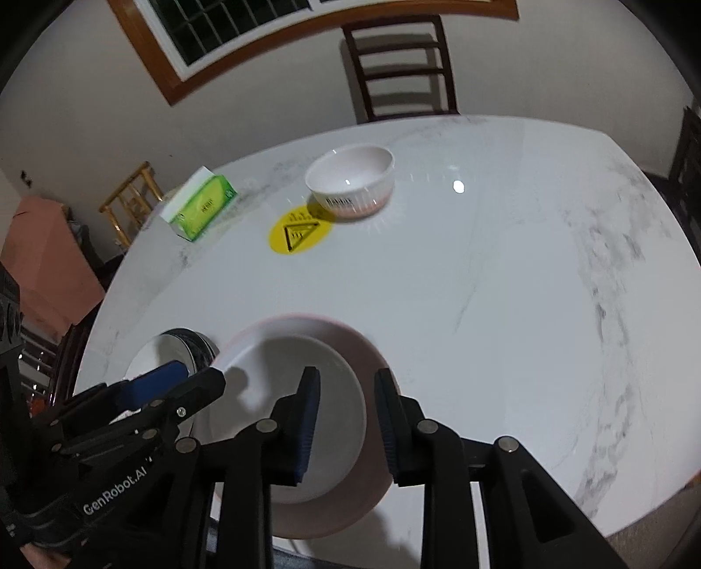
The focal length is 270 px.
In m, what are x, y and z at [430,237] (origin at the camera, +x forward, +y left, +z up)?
(0.297, -0.092, 0.055)

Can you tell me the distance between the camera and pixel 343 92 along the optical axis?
907mm

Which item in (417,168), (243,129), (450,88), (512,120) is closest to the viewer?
(417,168)

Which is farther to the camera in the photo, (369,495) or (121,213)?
(121,213)

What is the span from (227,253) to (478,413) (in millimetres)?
394

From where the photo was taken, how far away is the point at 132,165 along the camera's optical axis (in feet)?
3.572

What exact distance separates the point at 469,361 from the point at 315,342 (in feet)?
0.442

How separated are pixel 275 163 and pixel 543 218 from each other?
1.674 feet

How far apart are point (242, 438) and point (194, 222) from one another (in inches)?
18.77

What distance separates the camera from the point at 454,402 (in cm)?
19.5

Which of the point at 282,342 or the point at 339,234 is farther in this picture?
the point at 339,234

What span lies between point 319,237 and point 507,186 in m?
0.273

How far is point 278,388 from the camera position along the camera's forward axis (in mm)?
175

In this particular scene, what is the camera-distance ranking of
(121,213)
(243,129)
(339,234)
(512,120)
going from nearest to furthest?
(339,234), (512,120), (243,129), (121,213)

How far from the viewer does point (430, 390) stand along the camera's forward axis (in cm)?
20.6

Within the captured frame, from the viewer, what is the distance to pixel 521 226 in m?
0.272

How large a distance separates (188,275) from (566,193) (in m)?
0.605

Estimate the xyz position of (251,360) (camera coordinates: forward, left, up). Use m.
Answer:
(0.180, 0.071, -0.054)

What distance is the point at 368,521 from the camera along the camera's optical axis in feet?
0.503

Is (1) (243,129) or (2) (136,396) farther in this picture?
(1) (243,129)

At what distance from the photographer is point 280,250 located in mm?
355

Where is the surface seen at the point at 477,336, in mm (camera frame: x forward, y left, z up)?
(220, -115, -45)

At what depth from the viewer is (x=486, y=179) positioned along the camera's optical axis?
33.3cm
